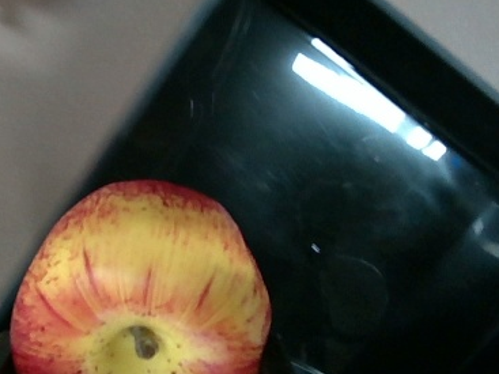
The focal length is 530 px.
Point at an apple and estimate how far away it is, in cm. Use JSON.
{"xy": [139, 318], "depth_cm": 12.8}
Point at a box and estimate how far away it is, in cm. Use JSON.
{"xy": [386, 196], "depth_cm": 33.6}
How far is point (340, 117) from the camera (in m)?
0.320
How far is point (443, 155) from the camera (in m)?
0.330
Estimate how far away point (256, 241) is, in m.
0.343
